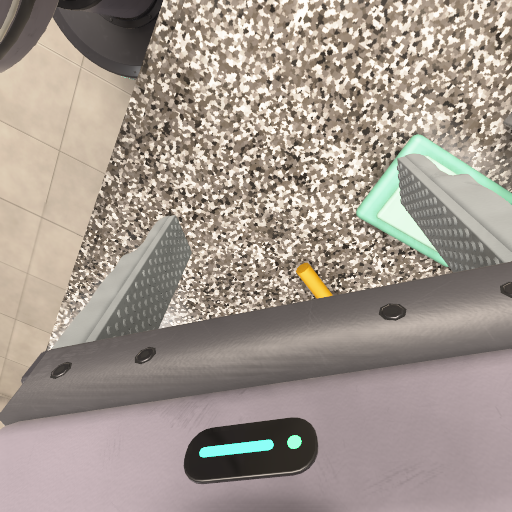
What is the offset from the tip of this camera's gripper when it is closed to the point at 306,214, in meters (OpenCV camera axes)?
(0.044, -0.025, 0.242)

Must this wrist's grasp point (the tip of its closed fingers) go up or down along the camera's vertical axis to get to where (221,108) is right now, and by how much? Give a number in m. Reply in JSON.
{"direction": "up", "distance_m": 0.128}

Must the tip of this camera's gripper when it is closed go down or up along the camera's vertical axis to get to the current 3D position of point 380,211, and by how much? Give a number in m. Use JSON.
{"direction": "up", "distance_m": 0.025}

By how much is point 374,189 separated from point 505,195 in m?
0.136

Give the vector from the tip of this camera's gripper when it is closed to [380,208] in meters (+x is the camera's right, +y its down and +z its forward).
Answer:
(0.122, -0.029, 0.216)

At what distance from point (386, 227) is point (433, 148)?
94 mm

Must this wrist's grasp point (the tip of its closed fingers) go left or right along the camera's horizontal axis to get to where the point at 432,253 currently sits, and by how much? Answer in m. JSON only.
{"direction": "right", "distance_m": 0.191}

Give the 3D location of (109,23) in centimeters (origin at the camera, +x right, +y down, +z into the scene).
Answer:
(-34.1, -54.0, 84.2)

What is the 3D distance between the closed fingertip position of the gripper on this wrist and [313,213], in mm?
248

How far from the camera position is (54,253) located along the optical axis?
4.915ft

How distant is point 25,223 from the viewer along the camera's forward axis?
56.51 inches

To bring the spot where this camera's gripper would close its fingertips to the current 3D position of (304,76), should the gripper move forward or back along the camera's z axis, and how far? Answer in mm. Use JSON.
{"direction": "forward", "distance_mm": 170}

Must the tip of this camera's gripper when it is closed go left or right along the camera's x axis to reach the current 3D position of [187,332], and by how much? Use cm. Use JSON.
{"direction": "left", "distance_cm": 3.0}

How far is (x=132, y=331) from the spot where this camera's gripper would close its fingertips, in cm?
9.6

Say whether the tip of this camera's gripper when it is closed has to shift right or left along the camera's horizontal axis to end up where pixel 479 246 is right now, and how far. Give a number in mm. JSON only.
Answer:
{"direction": "right", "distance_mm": 44}

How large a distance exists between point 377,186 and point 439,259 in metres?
0.122

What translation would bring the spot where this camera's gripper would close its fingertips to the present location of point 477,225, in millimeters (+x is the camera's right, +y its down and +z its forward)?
(47, 15, -81)

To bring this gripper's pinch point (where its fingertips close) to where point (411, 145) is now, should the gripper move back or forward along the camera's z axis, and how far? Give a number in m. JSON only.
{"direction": "forward", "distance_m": 0.183}

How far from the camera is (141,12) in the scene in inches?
31.63

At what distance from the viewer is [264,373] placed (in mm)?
63
